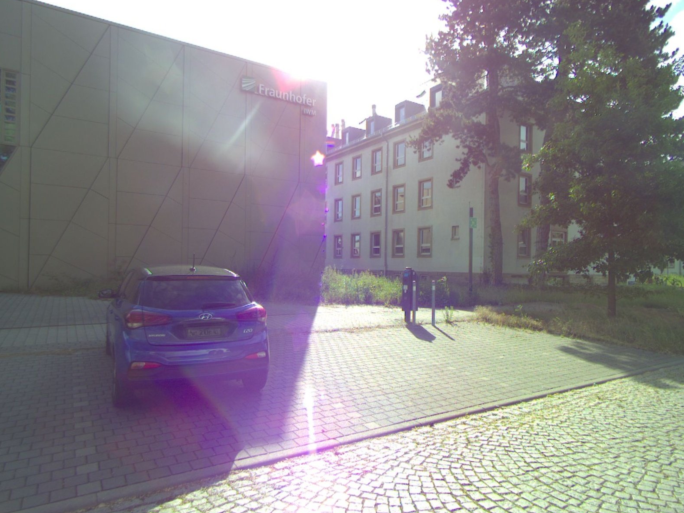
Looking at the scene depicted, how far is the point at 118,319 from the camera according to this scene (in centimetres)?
432

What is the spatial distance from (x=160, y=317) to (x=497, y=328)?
335 inches

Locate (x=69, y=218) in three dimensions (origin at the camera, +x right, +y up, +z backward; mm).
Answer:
(-9970, 1334, -15218)

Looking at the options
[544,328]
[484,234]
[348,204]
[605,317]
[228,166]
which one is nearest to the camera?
[544,328]

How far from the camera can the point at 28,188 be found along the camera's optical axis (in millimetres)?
14574

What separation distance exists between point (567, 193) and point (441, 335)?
5013 mm

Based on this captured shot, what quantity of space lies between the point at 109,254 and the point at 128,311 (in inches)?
525

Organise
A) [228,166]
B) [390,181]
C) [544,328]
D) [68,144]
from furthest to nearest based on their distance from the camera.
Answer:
[390,181]
[228,166]
[68,144]
[544,328]

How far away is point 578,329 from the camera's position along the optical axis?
404 inches

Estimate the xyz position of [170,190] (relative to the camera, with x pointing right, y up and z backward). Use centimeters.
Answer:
(-700, 260, -1720)

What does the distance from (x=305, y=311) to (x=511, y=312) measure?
5620 mm

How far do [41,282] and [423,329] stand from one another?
13424 mm

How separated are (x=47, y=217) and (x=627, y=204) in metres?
18.2

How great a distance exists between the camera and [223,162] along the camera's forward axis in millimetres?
18456

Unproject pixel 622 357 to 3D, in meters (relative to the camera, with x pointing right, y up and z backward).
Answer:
(4.93, -1.72, -7.77)

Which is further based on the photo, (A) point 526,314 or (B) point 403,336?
(A) point 526,314

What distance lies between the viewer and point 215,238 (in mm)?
18241

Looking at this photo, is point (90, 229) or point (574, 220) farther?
point (90, 229)

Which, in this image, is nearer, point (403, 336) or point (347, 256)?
point (403, 336)

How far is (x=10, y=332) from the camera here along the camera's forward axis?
24.9ft

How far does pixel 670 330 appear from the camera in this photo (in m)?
9.45

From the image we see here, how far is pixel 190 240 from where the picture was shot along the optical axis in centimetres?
1766

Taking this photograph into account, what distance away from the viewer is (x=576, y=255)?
13610 millimetres
